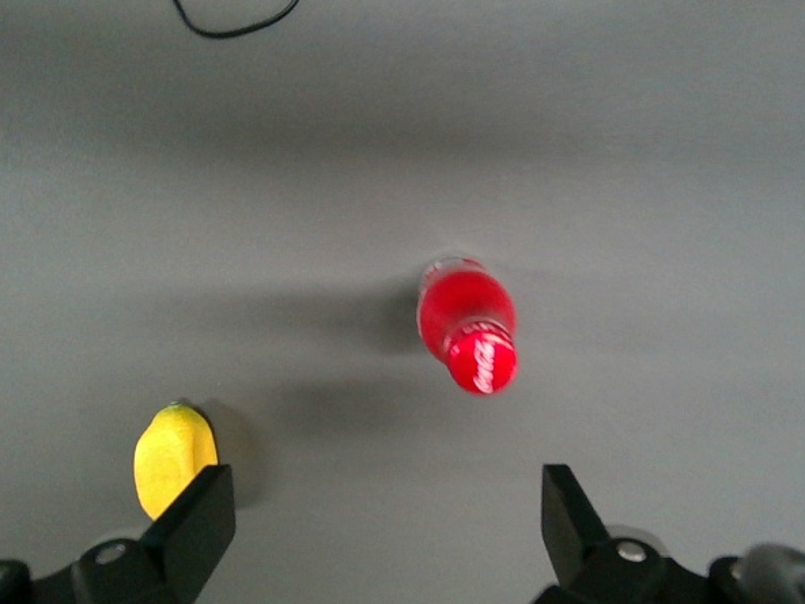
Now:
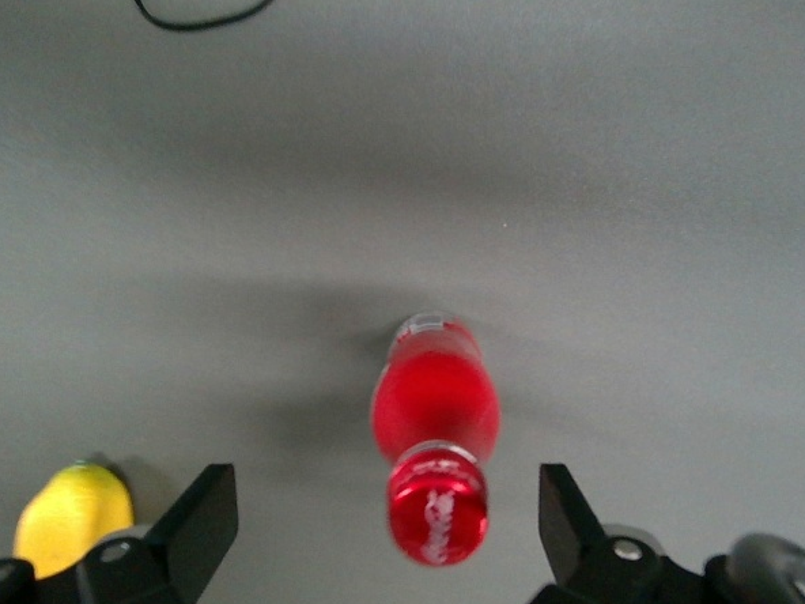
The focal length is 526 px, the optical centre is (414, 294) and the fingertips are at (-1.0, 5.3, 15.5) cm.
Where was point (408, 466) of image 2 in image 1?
[458, 331]
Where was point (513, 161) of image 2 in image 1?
[507, 122]
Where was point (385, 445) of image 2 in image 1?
[434, 335]
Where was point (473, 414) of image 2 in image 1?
[497, 304]
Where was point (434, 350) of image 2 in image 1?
[458, 271]
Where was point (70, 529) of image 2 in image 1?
[175, 454]
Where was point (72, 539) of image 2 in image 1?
[178, 462]
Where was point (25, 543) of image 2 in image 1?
[141, 467]
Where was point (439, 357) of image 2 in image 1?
[466, 273]
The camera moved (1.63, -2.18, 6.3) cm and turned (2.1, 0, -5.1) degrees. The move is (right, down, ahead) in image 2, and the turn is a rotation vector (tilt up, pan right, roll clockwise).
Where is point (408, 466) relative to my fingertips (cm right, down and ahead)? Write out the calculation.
Match in image 1: (458, 331)
Lens distortion: small
Corrected for the turn = (458, 331) rotated by (-2.1, 0, 5.1) degrees = (454, 354)
Disparity in y = 354 - 466 = -112 px
Pixels from centre = 354 - 294 = 60 px
Depth = (focal length · move down - pixels from centre · move ahead) / disparity = (526 · (-2.18) - 60 · 6.3) / (-112) = (-1146.68 - 378) / (-112) = -1524.68 / (-112) = 13.6 cm
Right of the camera = (x - centre x) · depth / focal length = (408 - 414) · 13.6 / 526 = -0.2 cm
Down from the camera = (y - centre y) · depth / focal length = (466 - 294) · 13.6 / 526 = 4.4 cm
From the fingertips = (right, down, depth) - fingertips = (-0.2, 4.4, 13.6) - (-1.0, 5.3, 15.5) = (0.8, -0.9, -1.9) cm
If I closed now, would that point be between the fingertips? maybe
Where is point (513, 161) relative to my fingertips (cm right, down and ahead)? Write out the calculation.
Match in image 1: (507, 122)
Lens distortion: small
Corrected for the turn = (507, 122) rotated by (-2.1, 0, 5.1) degrees = (520, 152)
Disparity in y = 152 - 161 = -9 px, too small to triangulate
Estimated depth ≈ 29.3 cm
Right of the camera = (x - centre x) · depth / focal length = (513 - 414) · 29.3 / 526 = 5.5 cm
Down from the camera = (y - centre y) · depth / focal length = (161 - 294) · 29.3 / 526 = -7.4 cm
From the fingertips = (right, down, depth) - fingertips = (5.5, -7.4, 29.3) - (-1.0, 5.3, 15.5) = (6.5, -12.7, 13.8) cm
If I closed now, would that point be between the fingertips? no
